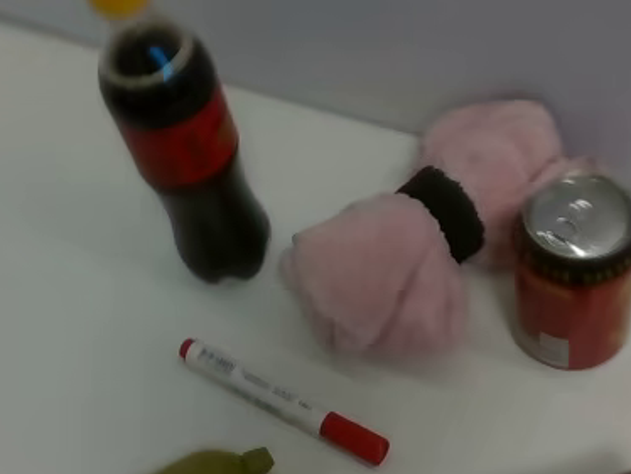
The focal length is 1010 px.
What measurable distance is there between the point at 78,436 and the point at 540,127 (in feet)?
1.09

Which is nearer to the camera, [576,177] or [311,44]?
[576,177]

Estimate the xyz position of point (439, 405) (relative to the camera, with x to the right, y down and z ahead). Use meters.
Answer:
(0.072, 0.098, 0.592)

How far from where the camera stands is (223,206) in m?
0.59

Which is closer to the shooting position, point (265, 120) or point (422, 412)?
point (422, 412)

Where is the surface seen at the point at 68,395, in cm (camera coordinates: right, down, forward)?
(-15.6, 10.0, 63.3)

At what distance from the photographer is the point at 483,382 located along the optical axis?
597 millimetres

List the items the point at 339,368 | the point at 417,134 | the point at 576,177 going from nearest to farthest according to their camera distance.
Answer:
the point at 576,177 → the point at 339,368 → the point at 417,134

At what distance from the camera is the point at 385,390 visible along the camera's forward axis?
60.3 centimetres

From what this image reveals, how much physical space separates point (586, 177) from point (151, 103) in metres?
0.23

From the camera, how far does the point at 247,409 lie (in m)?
0.61

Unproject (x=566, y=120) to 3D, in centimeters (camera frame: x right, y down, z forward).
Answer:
(15.0, -7.0, 62.3)

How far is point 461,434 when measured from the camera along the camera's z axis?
1.901ft

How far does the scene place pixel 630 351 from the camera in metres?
0.60

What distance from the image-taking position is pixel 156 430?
1.995 ft

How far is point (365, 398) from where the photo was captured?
601mm

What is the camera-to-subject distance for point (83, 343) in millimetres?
656

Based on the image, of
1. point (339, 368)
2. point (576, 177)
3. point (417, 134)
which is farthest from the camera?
point (417, 134)

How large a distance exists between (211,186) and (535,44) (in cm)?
19.7

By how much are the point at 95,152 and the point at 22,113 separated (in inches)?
3.25

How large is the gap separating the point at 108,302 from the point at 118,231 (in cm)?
6.0

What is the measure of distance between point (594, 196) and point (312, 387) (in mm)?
200
